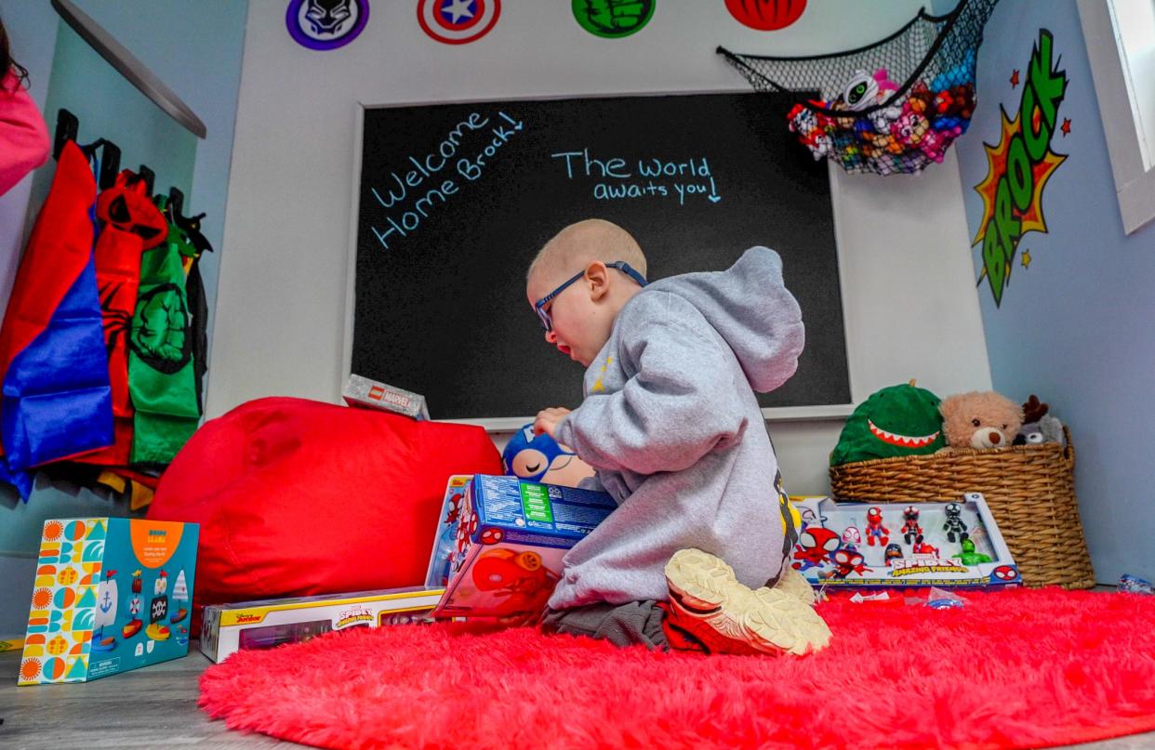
**Question:** How far is the blue eyeglasses at <574, 278> away from the blue plush toy at <542, 459> (meters)?
**Answer:** 0.44

**Question:** i need the depth for the blue eyeglasses
Report lengths in meters.
**Answer:** 1.39

**Question:** For the wicker storage basket at <1008, 495> and the spidey and his amazing friends toy set box at <307, 619>, how much farther from the camera is the first (meters)?
**Answer:** 0.33

**Question:** Which is the far one, the blue toy box at <506, 544> or the blue plush toy at <542, 459>?
**Answer:** blue plush toy

